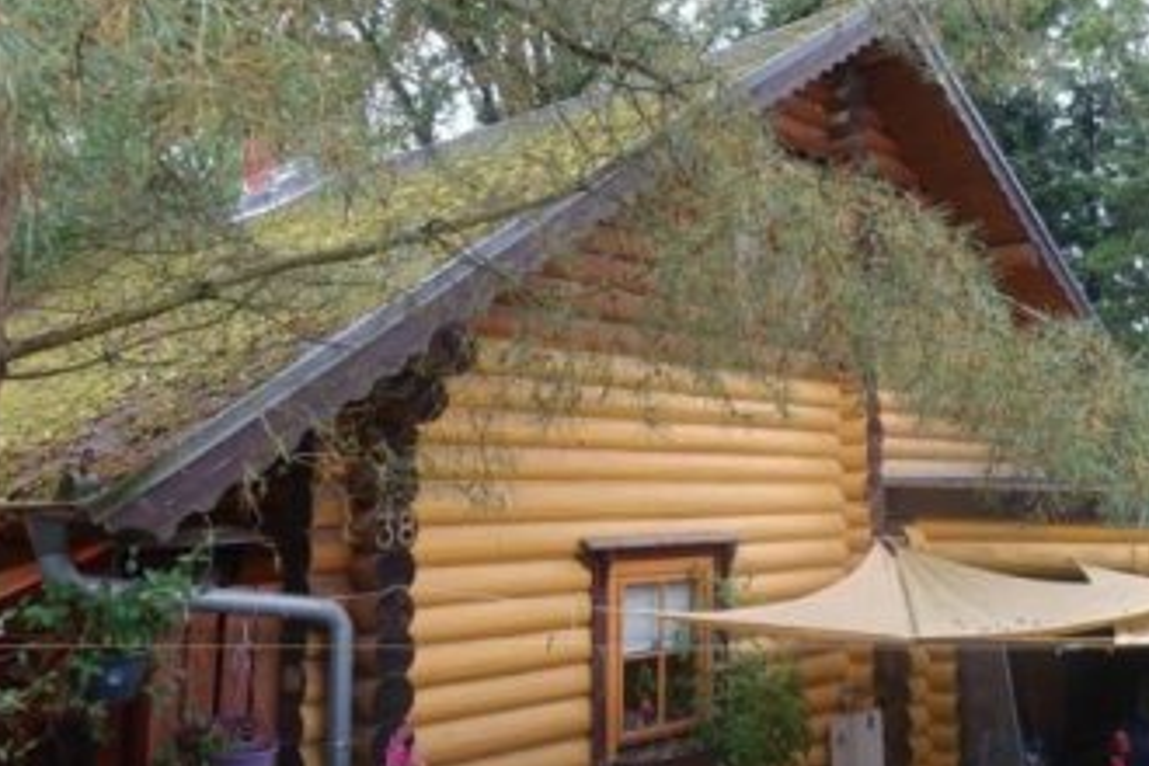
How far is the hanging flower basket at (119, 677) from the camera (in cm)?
447.3
